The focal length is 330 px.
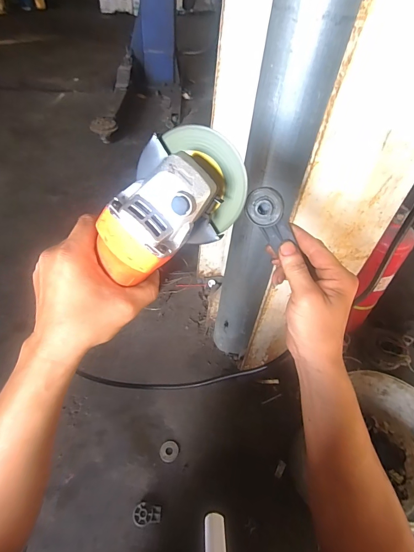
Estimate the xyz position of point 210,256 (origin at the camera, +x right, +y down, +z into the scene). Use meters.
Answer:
(0.012, -0.064, 1.072)

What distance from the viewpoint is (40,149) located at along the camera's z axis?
187.9 centimetres

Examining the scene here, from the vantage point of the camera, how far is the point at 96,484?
0.701m

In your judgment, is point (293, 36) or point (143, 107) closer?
point (293, 36)

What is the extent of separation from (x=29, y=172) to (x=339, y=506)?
180.6cm

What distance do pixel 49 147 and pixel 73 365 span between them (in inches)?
79.51

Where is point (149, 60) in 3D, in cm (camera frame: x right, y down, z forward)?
(-41.0, -153.1, 231.4)

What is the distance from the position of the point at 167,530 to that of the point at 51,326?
61.0cm

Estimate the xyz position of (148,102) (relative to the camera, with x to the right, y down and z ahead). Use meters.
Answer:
(-0.418, -1.245, 2.336)

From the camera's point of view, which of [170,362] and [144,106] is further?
[144,106]

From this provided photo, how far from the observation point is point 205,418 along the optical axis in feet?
2.660

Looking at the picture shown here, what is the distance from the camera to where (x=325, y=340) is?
0.305 metres

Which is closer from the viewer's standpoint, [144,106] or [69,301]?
[69,301]

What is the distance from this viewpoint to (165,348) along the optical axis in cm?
93.9

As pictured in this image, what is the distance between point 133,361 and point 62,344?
0.662m

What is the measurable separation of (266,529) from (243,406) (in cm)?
25.0

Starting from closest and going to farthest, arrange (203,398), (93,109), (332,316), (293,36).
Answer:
(332,316) → (293,36) → (203,398) → (93,109)

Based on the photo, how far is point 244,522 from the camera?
682 millimetres

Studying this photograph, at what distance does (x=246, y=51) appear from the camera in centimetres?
64.6

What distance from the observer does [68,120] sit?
2154 millimetres

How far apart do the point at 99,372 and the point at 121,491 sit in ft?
0.945

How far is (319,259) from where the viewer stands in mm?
323

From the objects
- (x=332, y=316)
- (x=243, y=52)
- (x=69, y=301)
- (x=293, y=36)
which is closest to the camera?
(x=69, y=301)
